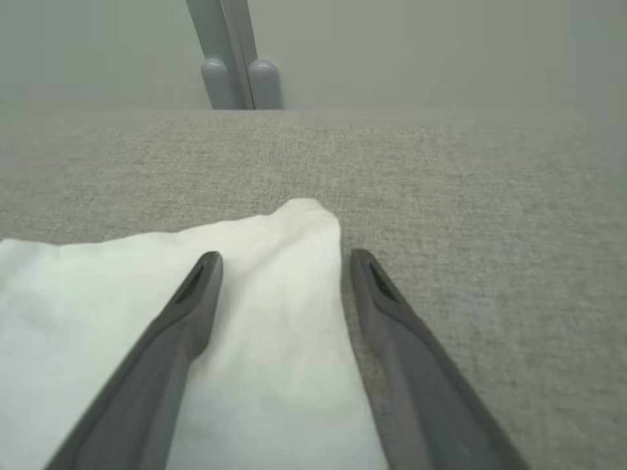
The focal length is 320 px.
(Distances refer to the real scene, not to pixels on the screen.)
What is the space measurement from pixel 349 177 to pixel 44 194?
0.17 meters

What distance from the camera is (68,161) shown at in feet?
0.58

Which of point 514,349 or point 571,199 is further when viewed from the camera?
point 571,199

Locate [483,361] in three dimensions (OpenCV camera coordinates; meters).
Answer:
(0.056, 0.042, 0.114)

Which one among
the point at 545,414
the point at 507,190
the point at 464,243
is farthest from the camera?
the point at 507,190

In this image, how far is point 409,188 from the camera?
16.2 centimetres

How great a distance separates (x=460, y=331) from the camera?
0.12 m

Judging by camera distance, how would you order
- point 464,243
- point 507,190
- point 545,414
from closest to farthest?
point 545,414 < point 464,243 < point 507,190

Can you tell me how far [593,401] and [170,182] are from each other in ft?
0.63

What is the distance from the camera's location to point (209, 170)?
0.17 metres

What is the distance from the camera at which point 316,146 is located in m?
0.17

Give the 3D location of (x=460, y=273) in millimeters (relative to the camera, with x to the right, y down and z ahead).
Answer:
(57, 15, 133)

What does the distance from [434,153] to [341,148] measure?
0.157ft

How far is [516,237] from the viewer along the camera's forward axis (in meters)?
0.14

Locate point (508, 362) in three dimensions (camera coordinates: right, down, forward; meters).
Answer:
(0.064, 0.042, 0.114)

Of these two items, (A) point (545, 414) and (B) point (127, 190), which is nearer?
(A) point (545, 414)

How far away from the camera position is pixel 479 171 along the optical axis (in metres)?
0.17

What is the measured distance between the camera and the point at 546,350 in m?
0.12

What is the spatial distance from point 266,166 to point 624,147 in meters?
0.19

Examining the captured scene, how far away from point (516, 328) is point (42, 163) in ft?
0.84

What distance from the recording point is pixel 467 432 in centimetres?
6.1

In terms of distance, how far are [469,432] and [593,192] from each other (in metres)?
0.15
